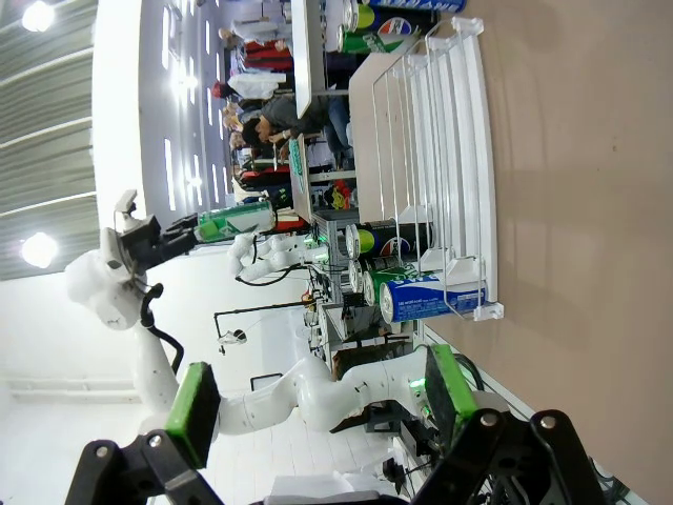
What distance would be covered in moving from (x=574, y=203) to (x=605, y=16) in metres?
0.18

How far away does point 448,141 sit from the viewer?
522mm

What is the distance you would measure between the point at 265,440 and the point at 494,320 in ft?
12.47

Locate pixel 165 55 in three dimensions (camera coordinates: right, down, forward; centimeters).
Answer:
(-268.3, -323.5, 484.1)

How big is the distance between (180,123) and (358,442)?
17.855ft

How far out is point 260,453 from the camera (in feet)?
11.36

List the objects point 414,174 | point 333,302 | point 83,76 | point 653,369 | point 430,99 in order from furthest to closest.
point 83,76 > point 333,302 > point 414,174 > point 430,99 > point 653,369

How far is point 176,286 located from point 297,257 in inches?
89.83

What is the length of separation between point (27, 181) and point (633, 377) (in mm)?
6042

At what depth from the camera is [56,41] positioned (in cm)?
366.9

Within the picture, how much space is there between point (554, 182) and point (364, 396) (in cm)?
78.7

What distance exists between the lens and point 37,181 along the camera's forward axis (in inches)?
157.15

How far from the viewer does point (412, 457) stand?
3.685ft

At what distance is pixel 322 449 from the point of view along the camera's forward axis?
11.754ft

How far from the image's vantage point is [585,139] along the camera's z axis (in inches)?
10.91

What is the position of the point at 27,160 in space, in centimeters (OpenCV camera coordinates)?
(-435.8, -145.5, 390.0)

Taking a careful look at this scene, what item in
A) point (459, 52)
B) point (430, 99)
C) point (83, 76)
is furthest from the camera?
point (83, 76)

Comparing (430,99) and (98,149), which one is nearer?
(430,99)

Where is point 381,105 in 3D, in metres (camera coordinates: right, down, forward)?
(0.095, -0.355, 0.800)

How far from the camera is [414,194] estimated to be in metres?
0.67

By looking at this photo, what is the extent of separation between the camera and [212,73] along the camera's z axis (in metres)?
6.77

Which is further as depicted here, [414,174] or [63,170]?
[63,170]

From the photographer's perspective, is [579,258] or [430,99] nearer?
[579,258]
